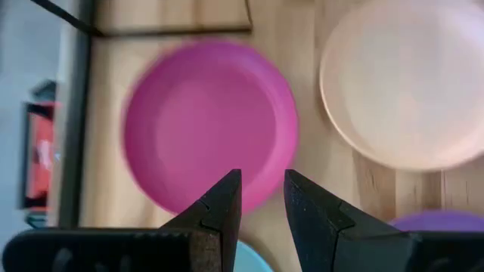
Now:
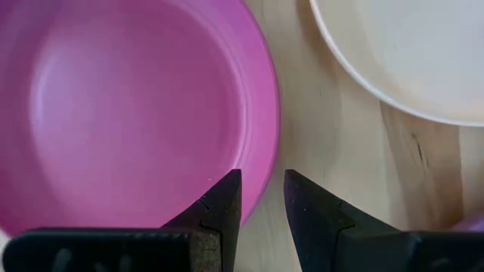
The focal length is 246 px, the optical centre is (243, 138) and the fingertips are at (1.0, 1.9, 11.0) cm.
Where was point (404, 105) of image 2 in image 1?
[363, 151]
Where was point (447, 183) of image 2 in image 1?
[387, 205]
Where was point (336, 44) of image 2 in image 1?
[328, 107]
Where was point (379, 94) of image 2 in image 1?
[349, 141]
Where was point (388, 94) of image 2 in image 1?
[355, 142]
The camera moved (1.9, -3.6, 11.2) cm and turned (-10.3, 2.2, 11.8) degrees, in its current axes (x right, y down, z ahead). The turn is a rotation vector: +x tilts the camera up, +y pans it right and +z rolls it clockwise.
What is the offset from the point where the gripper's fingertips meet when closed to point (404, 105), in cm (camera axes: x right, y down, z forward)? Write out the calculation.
Same point in image 1: (363, 151)
Lens distortion: small
Without the rotation = (363, 151) rotated by (10.3, -2.2, -11.8) degrees = (349, 83)
Parallax in x = 349 - 404 = -55 px
Pixels from centre = 349 - 243 = 106 px
Depth = (focal length · move right - pixels from centre · move ahead) / parallax = (246 · 1.9 - 106 · 11.2) / (-55) = (467.4 - 1187.2) / (-55) = -719.8 / (-55) = 13.1 cm
Right of the camera = (x - centre x) · depth / focal length = (404 - 243) · 13.1 / 246 = 8.6 cm
Down from the camera = (y - centre y) · depth / focal length = (105 - 138) · 13.1 / 246 = -1.8 cm
Offset = (right, down, depth) - fingertips = (8.6, -1.8, 13.1) - (1.0, 1.9, 11.0) = (7.6, -3.7, 2.1) cm
If I closed now, would that point be between the fingertips? no
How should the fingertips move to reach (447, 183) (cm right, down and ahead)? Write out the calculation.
Same point in image 1: (387, 205)
Lens distortion: small
Without the rotation = (387, 205) rotated by (10.3, -2.2, -11.8) degrees = (377, 130)
Parallax in x = 377 - 447 = -70 px
Pixels from centre = 377 - 243 = 134 px
Depth = (focal length · move right - pixels from centre · move ahead) / parallax = (246 · 1.9 - 134 · 11.2) / (-70) = (467.4 - 1500.8) / (-70) = -1033.4 / (-70) = 14.8 cm
Right of the camera ≈ 12.5 cm
Down from the camera ≈ 2.8 cm
Offset = (right, down, depth) - fingertips = (12.5, 2.8, 14.8) - (1.0, 1.9, 11.0) = (11.5, 0.9, 3.8) cm
If I closed now, would that point be between the fingertips? no
